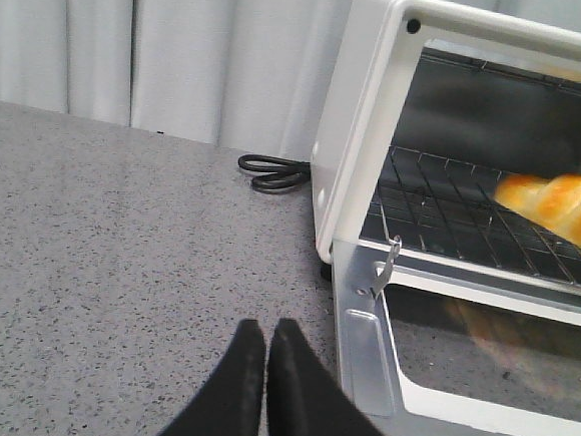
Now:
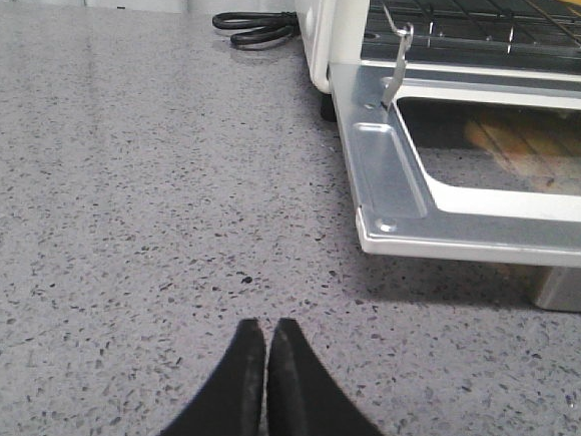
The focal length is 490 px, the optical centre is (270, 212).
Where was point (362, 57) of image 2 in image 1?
[360, 237]
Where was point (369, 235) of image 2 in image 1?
hidden
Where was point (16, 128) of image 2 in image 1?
[63, 255]
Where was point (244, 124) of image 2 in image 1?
[254, 274]
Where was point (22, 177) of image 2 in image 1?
[64, 308]
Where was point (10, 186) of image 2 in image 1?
[54, 316]
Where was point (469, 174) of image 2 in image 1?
[439, 356]
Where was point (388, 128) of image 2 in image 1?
[373, 318]
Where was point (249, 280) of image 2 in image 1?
out of view
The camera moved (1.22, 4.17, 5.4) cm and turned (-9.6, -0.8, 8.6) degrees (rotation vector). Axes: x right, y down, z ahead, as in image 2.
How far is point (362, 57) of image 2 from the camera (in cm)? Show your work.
In image 1: (360, 237)
Lens distortion: small
Without the rotation = (360, 237) rotated by (9.6, 0.8, -8.6) degrees = (364, 140)
Shift in y = 140 - 57 = 83 px
Pixels from centre = 140 - 212 = -72 px
Depth = (focal length * move down - pixels from centre * move ahead) / shift = (490 * 4.17 - (-72) * 5.4) / 83 = (2043.3 - (-388.8)) / 83 = 2432.1 / 83 = 29.3 cm
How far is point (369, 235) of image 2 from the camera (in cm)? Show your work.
In image 1: hidden, so can't triangulate
Depth ≈ 16.6 cm
